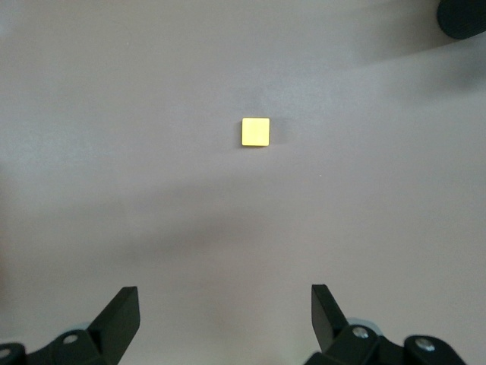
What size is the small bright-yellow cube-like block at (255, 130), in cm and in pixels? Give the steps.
Real size ≈ 5.0 cm
Endpoints: (255, 118), (255, 145)
Size in the image = 145 - 118 = 27 px
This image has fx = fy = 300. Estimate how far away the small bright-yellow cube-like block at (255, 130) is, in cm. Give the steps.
Depth = focal length * real size / size in the image = 300 * 5.0 / 27 = 55.6 cm
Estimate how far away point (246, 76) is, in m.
0.567
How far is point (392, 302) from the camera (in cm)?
63.0
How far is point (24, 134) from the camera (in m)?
0.591
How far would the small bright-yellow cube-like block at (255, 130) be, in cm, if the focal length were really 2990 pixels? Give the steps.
Depth = focal length * real size / size in the image = 2990 * 5.0 / 27 = 553.7 cm
